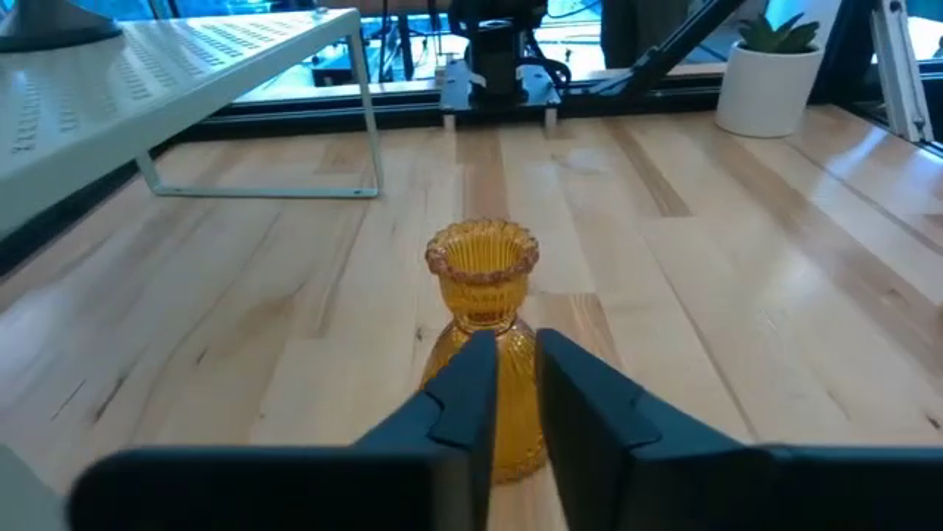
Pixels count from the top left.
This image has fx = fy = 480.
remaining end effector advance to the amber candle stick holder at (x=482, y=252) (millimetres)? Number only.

66

